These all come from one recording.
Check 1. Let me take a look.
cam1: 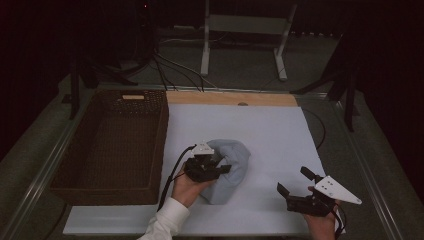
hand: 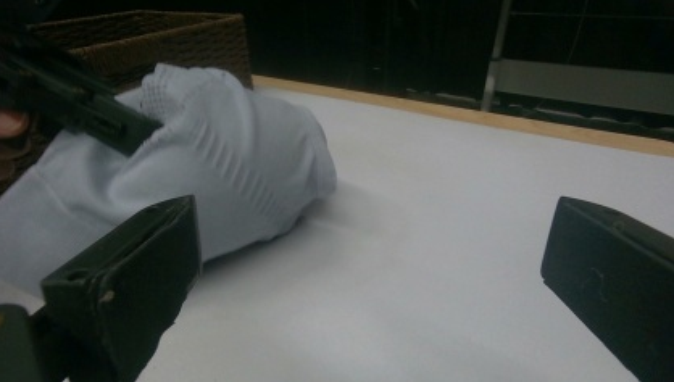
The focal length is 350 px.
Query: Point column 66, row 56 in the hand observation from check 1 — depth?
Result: About 22.6 cm from the camera.
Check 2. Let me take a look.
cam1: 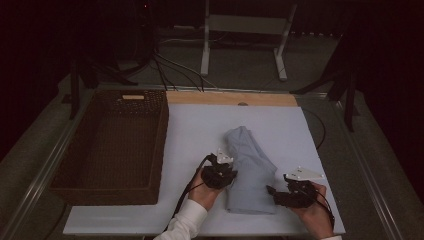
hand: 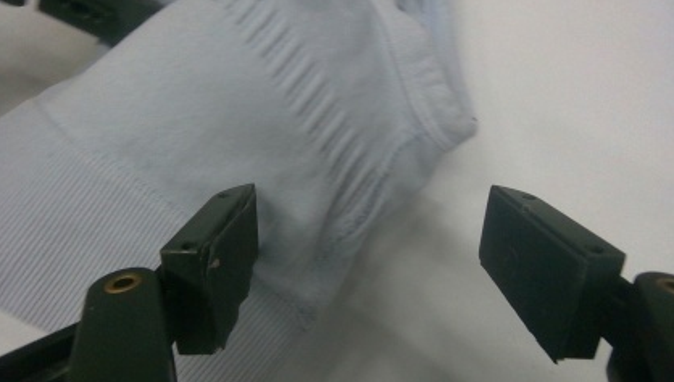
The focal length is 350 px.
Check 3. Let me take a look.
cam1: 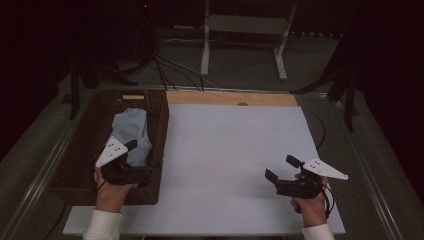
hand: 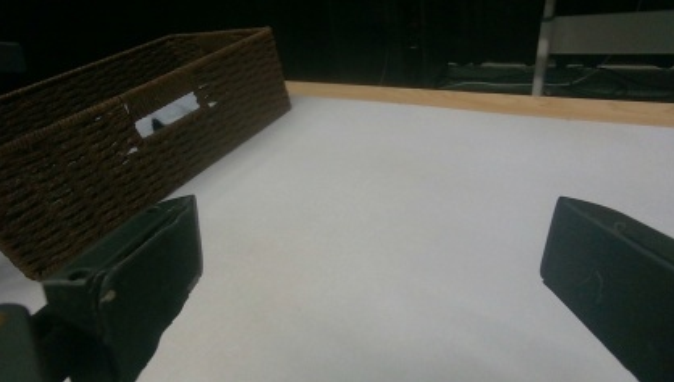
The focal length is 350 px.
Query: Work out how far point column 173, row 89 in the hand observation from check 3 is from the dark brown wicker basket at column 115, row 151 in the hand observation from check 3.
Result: The distance is about 9.0 cm.
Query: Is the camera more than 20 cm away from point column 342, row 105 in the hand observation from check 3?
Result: Yep
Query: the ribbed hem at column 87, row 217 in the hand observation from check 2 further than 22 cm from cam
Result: Nope
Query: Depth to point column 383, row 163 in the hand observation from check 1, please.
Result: 37.1 cm, roughly.
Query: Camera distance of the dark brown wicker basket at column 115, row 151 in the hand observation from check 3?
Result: Estimated at 35.1 cm.
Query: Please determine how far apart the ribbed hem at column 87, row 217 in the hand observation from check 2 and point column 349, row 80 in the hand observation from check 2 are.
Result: About 10.2 cm apart.
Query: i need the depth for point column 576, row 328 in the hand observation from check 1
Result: It's about 20.3 cm away.
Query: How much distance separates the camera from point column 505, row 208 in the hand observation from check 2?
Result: It's roughly 8.7 cm from the lens.
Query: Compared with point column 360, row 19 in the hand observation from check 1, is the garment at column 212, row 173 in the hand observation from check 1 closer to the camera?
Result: Yep
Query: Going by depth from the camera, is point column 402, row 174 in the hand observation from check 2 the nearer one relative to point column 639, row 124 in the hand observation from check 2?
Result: Yep
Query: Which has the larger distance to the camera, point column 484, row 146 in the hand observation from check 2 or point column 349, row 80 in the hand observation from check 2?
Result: That would be point column 484, row 146 in the hand observation from check 2.
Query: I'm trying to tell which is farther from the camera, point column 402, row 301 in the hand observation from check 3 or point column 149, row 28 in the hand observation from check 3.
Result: I'd go with point column 149, row 28 in the hand observation from check 3.
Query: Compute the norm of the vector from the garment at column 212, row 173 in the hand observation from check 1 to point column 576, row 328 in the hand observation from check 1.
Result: Roughly 22.9 cm.
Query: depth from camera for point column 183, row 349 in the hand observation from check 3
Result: Point column 183, row 349 in the hand observation from check 3 sits about 24.1 cm away.
